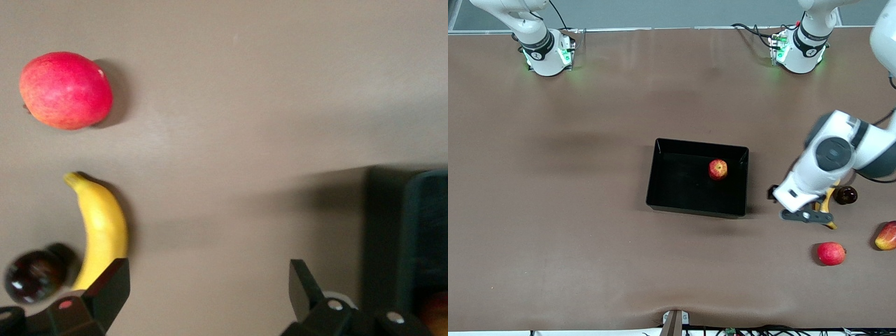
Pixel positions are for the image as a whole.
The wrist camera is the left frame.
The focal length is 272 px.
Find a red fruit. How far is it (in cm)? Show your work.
Location: (67, 90)
Edges: (26, 106), (105, 74)
Size in pixels = √((105 - 26)² + (106 - 74)²) = 85 px
Real size ≈ 7.7 cm
Depth = focal length · real size / size in pixels = 272 · 7.7 / 85 = 24.6 cm
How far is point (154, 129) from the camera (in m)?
0.305
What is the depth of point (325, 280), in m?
0.307
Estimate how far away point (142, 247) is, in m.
0.328
